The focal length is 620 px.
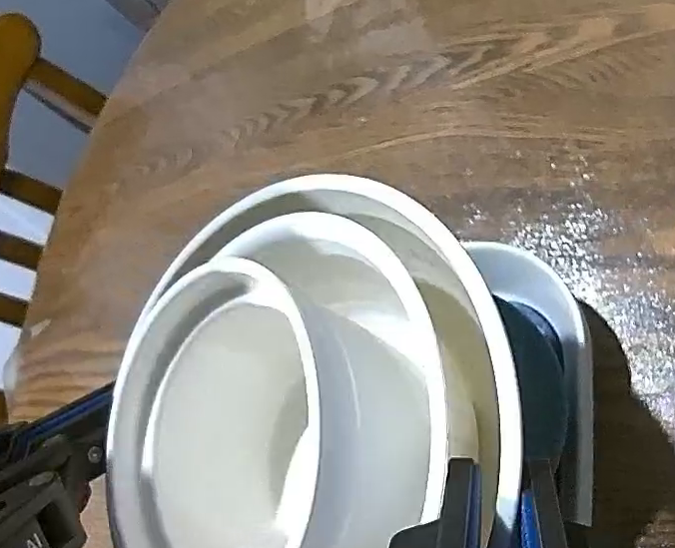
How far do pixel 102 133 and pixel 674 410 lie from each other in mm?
499

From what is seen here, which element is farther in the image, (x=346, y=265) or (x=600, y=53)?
(x=600, y=53)

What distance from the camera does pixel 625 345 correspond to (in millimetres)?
179

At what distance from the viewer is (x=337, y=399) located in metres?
0.116

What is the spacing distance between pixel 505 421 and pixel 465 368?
0.019m

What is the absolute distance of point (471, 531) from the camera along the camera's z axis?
3.61 inches

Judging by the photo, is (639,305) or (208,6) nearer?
(639,305)

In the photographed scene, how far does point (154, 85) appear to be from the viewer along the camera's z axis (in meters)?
0.485

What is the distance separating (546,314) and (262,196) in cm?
8.8

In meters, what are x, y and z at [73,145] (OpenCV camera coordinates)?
(-0.699, -0.333, 1.474)

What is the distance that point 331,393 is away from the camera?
0.115 meters

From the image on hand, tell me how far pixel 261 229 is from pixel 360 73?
18.2 cm

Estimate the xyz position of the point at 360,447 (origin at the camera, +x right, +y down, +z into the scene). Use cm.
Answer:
(0.4, 3.3, 11.6)

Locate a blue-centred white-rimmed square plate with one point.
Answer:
[551, 351]

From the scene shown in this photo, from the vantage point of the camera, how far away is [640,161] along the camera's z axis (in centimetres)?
20.2

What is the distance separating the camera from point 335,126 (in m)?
0.312

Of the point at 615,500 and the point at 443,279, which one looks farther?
the point at 615,500

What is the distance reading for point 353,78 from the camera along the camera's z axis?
1.053ft
